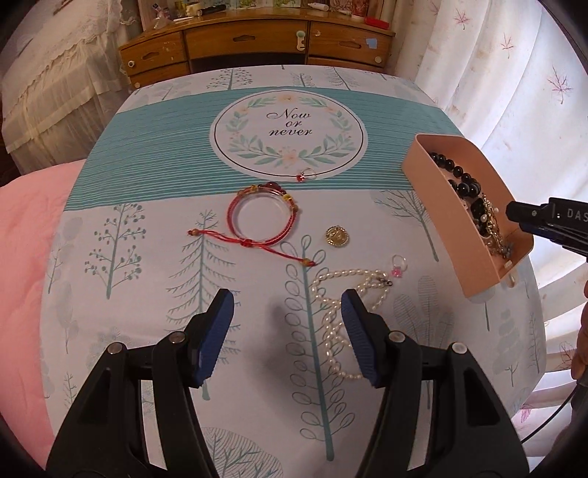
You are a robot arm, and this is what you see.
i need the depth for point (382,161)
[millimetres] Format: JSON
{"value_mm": 247}

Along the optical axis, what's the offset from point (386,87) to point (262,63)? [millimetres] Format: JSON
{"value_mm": 387}

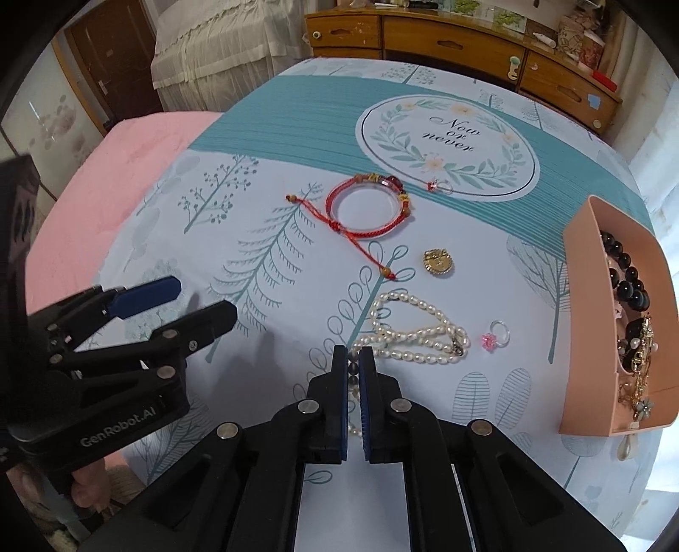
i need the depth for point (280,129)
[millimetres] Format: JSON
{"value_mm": 257}

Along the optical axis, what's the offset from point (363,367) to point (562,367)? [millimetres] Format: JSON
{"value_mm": 25}

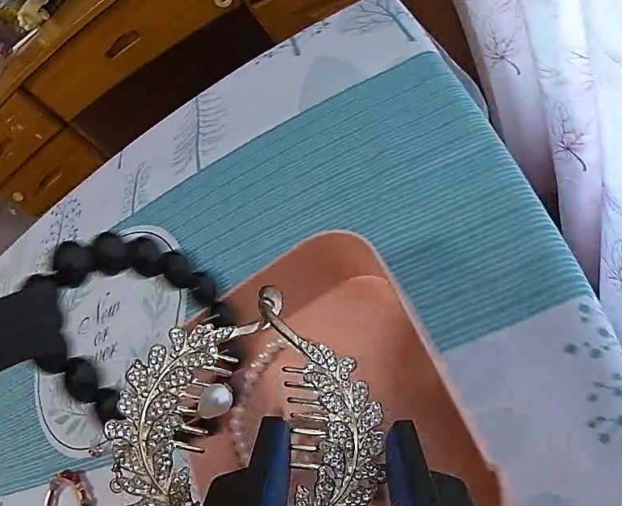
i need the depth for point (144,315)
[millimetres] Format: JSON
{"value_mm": 375}

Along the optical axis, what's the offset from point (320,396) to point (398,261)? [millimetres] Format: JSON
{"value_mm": 155}

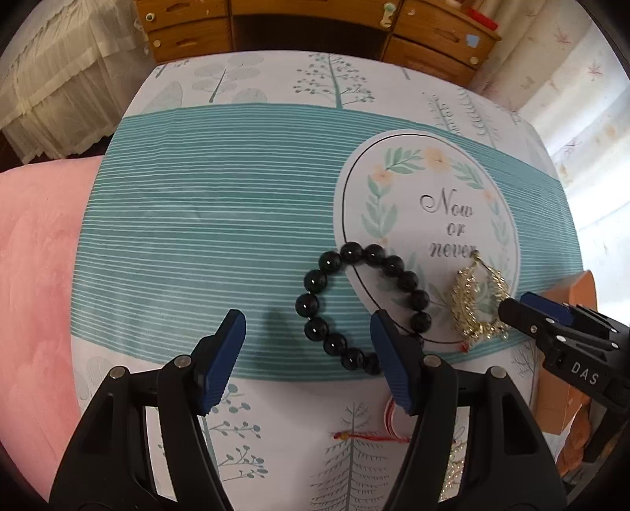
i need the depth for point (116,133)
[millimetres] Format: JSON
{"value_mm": 183}

